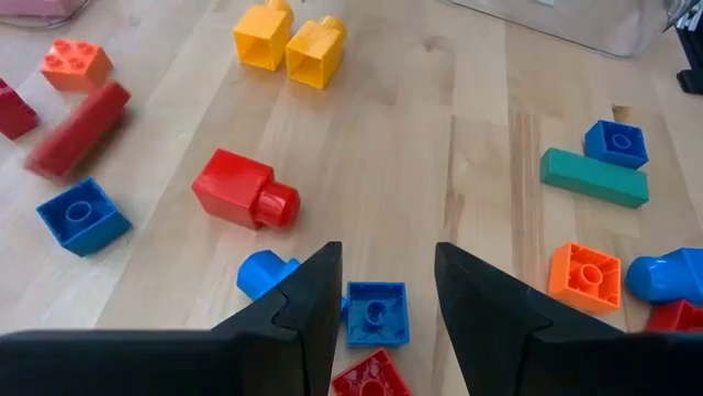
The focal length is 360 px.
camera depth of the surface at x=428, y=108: 29.1 cm.
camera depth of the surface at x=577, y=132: 29.3 cm.
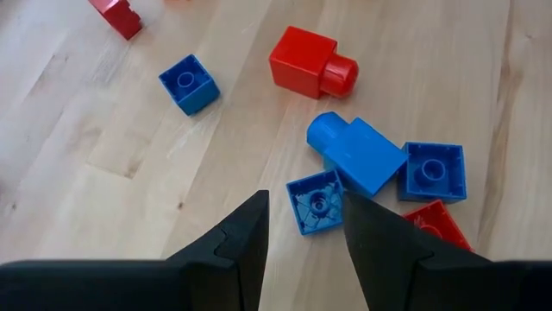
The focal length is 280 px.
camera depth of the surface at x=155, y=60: 24.5 cm.
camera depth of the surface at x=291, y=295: 17.0 cm.
